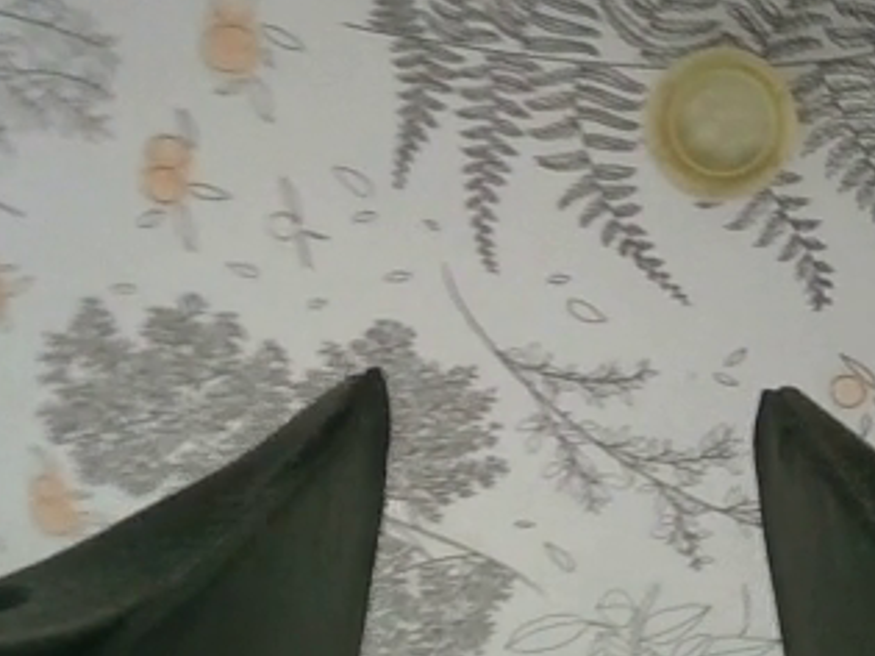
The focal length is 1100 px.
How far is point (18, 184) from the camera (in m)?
0.27
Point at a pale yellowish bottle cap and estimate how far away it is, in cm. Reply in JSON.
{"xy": [723, 118], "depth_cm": 22.7}
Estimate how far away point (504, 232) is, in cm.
24.2
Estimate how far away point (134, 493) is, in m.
0.28
